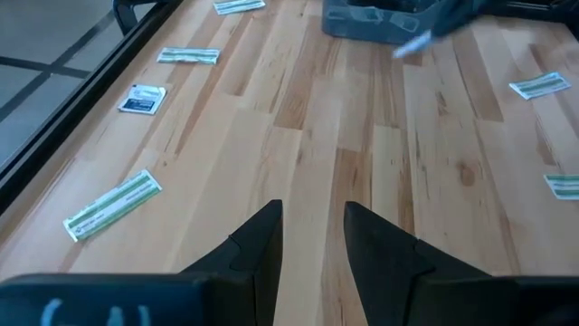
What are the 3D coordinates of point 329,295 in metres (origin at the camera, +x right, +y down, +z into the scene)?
(0.034, 0.114, 0.257)

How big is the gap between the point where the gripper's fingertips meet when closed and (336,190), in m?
0.216

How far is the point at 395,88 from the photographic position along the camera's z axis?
431 mm

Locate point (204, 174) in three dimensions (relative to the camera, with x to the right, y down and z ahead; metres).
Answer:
(-0.097, 0.009, 0.329)

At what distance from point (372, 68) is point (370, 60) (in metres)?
0.022

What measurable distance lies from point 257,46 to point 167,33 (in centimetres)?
15.6

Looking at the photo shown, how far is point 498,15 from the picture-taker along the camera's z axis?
580mm

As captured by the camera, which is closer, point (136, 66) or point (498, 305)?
point (498, 305)

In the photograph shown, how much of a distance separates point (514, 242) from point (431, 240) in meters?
0.086

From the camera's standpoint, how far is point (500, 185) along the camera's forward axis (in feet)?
1.098

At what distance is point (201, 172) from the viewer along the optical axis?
1.085ft

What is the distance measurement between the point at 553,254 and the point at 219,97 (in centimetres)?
42.0

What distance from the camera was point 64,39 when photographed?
80.92 inches

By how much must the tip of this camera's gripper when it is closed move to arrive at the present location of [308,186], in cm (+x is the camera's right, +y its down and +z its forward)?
(0.9, 0.4, 21.5)

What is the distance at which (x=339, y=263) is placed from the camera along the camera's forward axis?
0.275 m

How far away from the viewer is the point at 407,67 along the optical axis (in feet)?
1.519

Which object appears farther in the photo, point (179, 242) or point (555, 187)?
point (555, 187)

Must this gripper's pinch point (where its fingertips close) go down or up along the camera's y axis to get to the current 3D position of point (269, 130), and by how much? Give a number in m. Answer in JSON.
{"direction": "up", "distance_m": 0.064}

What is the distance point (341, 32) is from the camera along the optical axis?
19.63 inches

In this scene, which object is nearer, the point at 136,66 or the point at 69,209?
the point at 69,209

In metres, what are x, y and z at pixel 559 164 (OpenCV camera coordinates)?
(0.330, -0.002, 0.357)

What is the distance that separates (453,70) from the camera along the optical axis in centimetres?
46.4

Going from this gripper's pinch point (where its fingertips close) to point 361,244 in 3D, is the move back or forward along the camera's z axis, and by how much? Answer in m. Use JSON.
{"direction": "back", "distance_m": 0.022}

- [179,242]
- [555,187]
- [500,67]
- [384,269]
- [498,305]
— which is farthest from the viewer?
[500,67]

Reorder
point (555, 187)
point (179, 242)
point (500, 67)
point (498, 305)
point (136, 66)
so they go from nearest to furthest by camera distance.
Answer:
1. point (498, 305)
2. point (179, 242)
3. point (555, 187)
4. point (136, 66)
5. point (500, 67)

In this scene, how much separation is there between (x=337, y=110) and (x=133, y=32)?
0.353m

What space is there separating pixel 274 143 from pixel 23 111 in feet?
6.472
